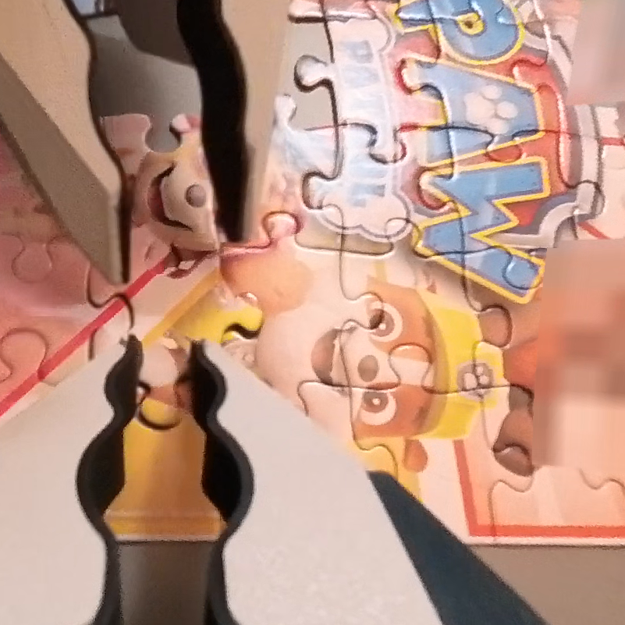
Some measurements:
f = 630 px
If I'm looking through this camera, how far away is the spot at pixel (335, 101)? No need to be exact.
Looks like 8 inches.

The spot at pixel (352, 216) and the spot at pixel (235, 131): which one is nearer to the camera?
Pretty sure it's the spot at pixel (235, 131).

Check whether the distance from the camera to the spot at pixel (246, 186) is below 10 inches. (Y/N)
Y

